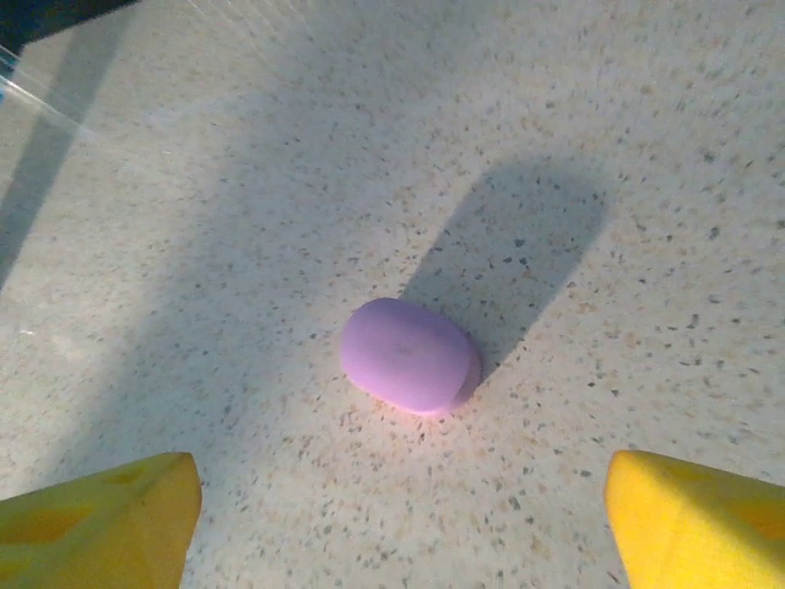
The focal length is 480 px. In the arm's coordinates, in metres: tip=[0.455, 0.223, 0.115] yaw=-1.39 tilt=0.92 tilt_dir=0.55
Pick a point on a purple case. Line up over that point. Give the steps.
Purple case: pixel (409, 356)
Spot straight below the gripper: (518, 481)
Error right in the image ~ -0.032 m
Error up in the image ~ 0.047 m
Image right, in the arm's axes = (cos(yaw), sin(yaw)) = (cos(-1.39), sin(-1.39)) = (0.180, -0.984)
Image up, in the arm's axes = (-sin(yaw), cos(yaw)) = (0.984, 0.180)
Move = error right * image right + error up * image up = -0.032 * (0.180, -0.984) + 0.047 * (0.984, 0.180) = (0.040, 0.040) m
Goal = tip + move = (0.455, 0.223) + (0.040, 0.040) = (0.495, 0.263) m
Distance to move = sqrt(0.040**2 + 0.040**2) = 0.057 m
Already lined up (within 0.02 m)? 0.057 >= 0.02, so no
